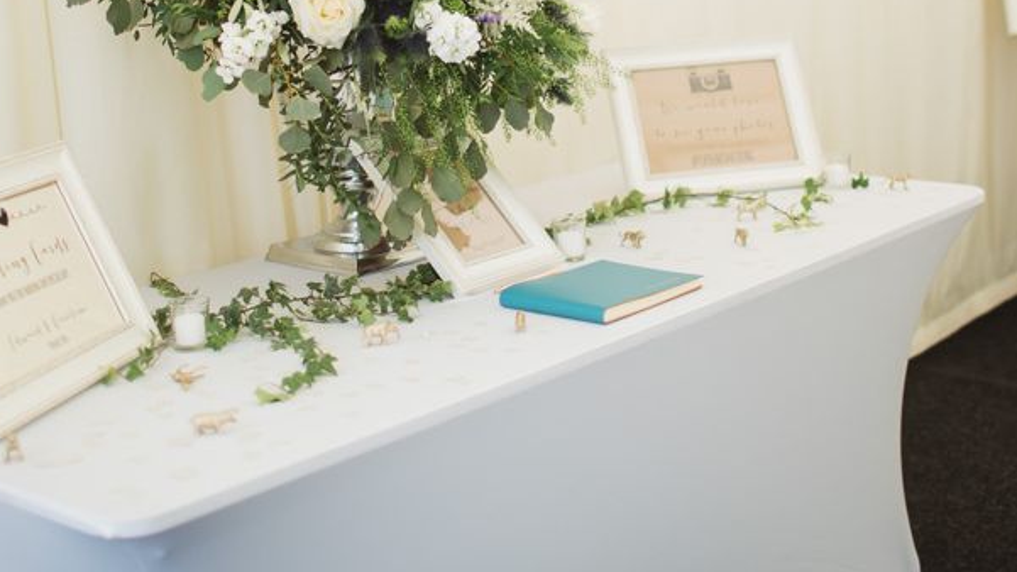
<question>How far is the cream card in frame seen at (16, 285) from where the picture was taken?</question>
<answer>2.1 m</answer>
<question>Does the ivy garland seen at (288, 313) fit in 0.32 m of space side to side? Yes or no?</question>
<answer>yes</answer>
